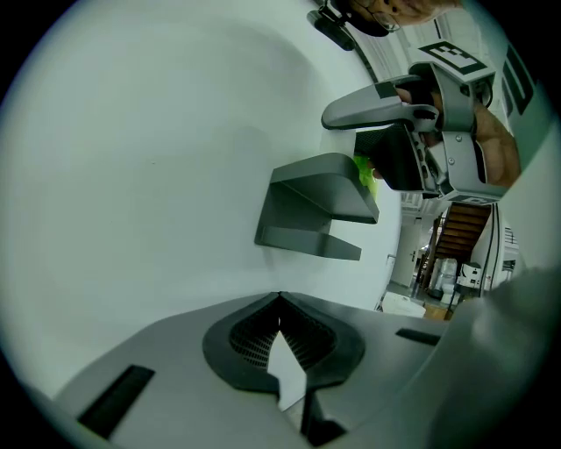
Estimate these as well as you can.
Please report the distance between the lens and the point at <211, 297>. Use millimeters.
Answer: approximately 130 millimeters
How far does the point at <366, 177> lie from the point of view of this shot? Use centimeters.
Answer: approximately 15.4 centimeters
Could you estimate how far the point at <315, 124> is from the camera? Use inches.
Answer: approximately 8.0 inches
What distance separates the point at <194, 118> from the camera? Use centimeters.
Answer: approximately 9.6 centimeters
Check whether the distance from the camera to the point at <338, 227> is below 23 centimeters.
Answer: no
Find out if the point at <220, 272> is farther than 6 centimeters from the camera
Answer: yes
